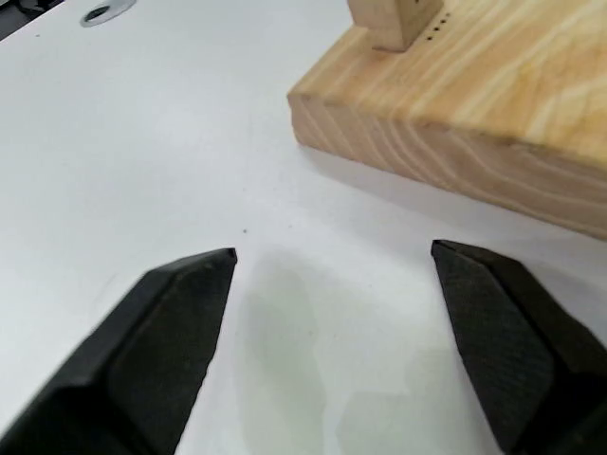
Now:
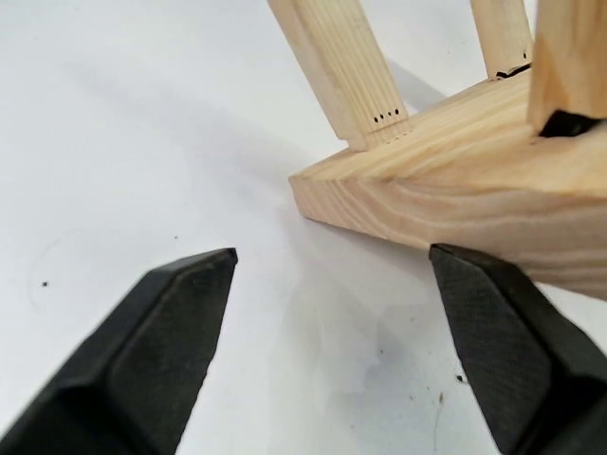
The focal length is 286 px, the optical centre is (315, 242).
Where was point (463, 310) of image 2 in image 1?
on the gripper
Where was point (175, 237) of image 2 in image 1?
[258, 212]
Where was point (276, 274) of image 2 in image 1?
[402, 218]
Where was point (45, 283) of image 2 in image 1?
hidden
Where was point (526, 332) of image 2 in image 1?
on the gripper
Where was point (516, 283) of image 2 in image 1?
on the gripper
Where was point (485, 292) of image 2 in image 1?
on the gripper
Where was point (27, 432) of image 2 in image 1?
on the gripper
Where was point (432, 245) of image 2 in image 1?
on the gripper
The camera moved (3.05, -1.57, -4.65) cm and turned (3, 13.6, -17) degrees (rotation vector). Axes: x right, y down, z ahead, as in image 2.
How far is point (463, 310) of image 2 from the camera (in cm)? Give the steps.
In image 1: it moves with the camera, so can't triangulate
Depth by eye ~ 7.6 cm
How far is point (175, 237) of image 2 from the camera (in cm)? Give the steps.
In image 1: (258, 212)
Lens distortion: small
Corrected for the turn = (258, 212) rotated by (-3, -13.6, 17) degrees = (194, 198)
Parallax in y = 198 - 237 = -39 px
Pixels from centre = 198 - 242 = -44 px
Depth = (focal length * move down - pixels from centre * move ahead) / parallax = (286 * (-1.57) - (-44) * (-4.65)) / (-39) = (-449.02 - 204.6) / (-39) = -653.62 / (-39) = 16.8 cm
